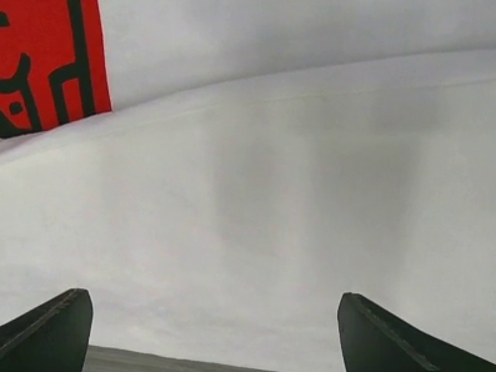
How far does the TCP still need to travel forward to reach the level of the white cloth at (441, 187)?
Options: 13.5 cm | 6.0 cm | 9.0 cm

6.0 cm

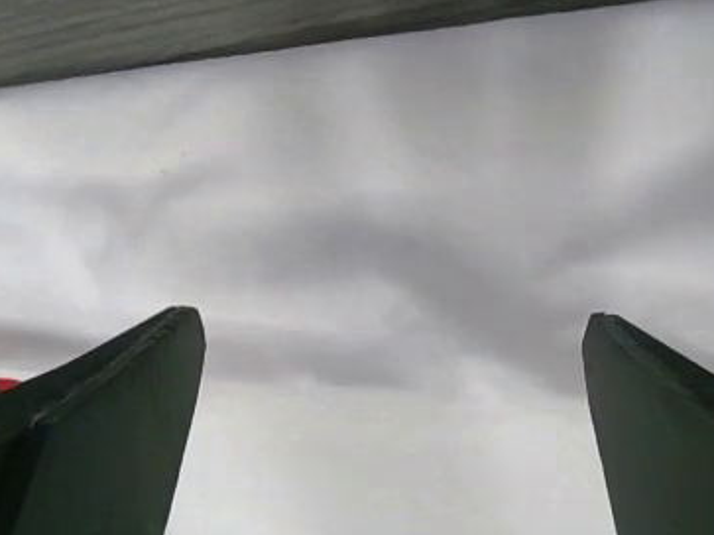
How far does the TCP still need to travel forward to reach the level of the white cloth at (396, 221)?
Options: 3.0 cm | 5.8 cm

5.8 cm

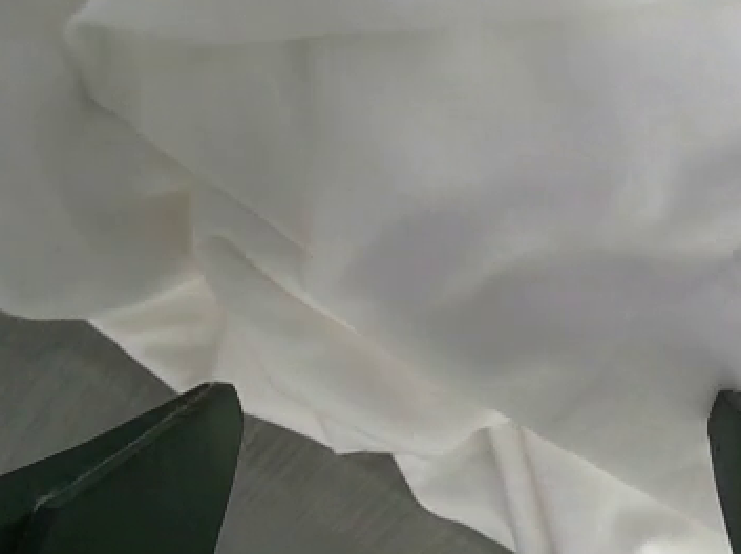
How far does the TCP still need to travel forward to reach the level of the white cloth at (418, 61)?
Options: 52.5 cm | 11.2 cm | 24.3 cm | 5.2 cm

5.2 cm

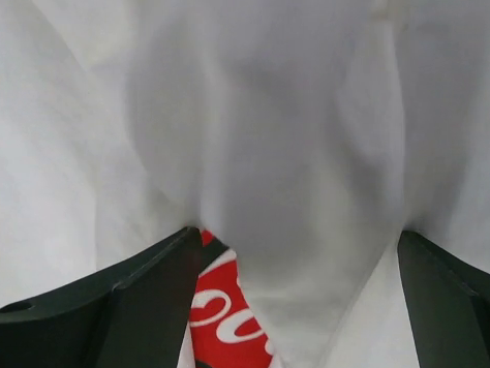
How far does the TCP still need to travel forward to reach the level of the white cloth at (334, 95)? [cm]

1.7 cm

